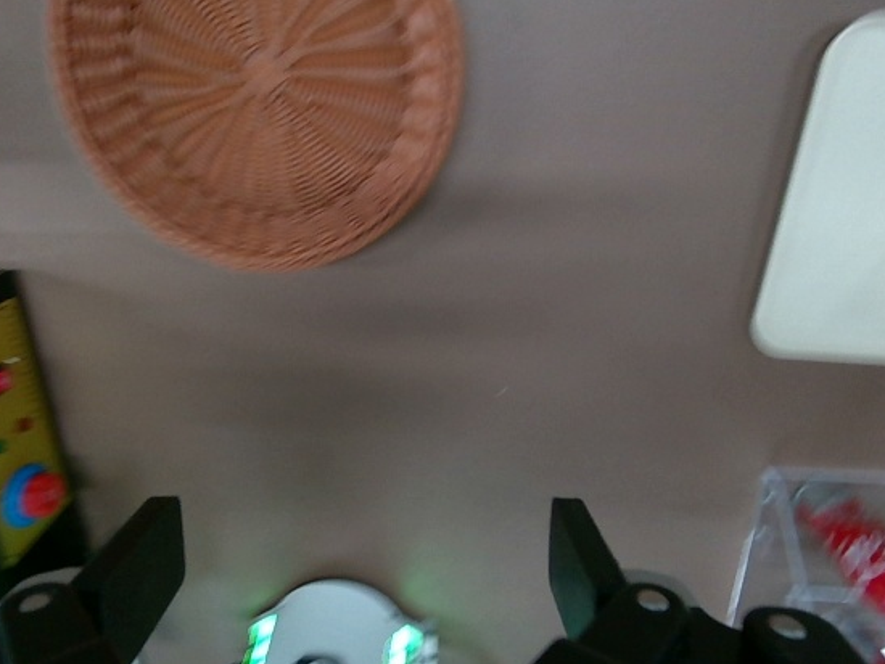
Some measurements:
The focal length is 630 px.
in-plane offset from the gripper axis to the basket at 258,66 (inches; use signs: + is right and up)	[-4.3, 7.2]
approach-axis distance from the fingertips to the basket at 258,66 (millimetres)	352
